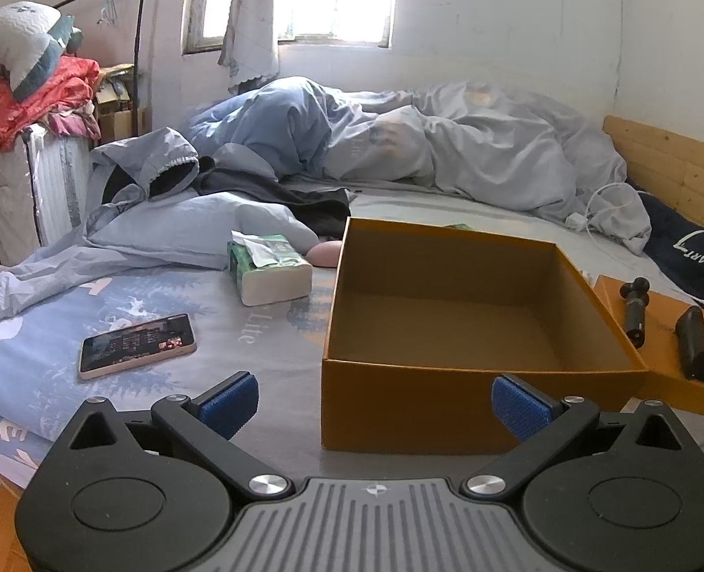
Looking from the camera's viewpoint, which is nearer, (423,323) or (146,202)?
(423,323)

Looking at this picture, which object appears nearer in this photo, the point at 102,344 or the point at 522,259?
the point at 102,344

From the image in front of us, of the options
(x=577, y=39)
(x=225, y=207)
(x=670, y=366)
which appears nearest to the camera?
(x=670, y=366)

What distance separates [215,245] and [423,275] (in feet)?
0.979

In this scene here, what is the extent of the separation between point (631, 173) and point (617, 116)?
1.060ft

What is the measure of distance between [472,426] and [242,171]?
0.598m

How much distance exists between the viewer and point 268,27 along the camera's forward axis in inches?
41.51

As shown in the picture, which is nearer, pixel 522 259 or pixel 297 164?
pixel 522 259

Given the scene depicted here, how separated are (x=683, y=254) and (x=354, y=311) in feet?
2.627

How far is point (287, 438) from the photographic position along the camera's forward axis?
0.285 m

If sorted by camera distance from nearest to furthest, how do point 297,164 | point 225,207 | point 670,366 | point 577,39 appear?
point 670,366, point 225,207, point 297,164, point 577,39

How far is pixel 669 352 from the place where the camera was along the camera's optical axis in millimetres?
328

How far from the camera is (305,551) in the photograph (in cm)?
4.3

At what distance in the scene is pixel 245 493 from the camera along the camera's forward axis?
2.27 inches

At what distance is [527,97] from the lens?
102.5 cm

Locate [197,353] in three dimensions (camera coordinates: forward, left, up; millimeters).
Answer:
(362, 163, -70)

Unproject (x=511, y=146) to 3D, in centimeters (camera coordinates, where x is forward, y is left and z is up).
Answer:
(89.2, -43.1, 38.5)

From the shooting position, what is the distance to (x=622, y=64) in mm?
1039

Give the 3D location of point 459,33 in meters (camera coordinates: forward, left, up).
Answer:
(1.111, -0.385, 0.955)

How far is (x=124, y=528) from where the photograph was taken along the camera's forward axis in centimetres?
4.2

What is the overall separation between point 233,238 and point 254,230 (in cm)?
6.3

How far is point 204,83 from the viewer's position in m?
1.204

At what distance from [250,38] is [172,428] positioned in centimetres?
137.4
